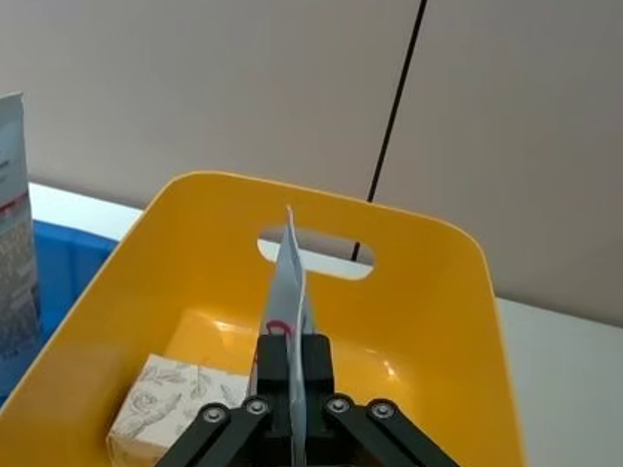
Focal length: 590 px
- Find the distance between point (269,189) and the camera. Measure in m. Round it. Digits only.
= 0.36
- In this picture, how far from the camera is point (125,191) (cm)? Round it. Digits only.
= 55
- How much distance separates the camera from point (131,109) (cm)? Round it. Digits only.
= 50
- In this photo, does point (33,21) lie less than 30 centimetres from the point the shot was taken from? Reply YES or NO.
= NO
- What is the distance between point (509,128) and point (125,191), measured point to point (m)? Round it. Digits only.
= 0.34
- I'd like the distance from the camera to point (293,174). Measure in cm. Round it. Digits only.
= 51
